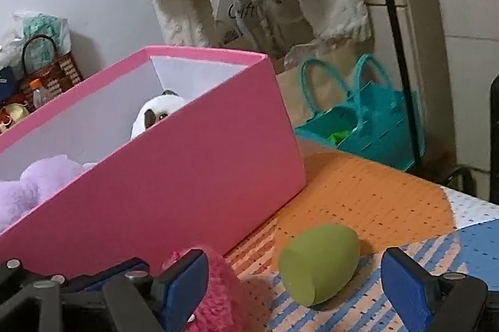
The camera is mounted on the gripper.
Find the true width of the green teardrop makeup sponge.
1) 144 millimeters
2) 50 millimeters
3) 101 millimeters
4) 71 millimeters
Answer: 2
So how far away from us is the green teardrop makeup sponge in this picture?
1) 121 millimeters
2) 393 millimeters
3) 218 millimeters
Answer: 3
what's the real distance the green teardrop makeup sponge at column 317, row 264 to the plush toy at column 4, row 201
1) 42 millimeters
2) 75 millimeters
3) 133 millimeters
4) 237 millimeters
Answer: 4
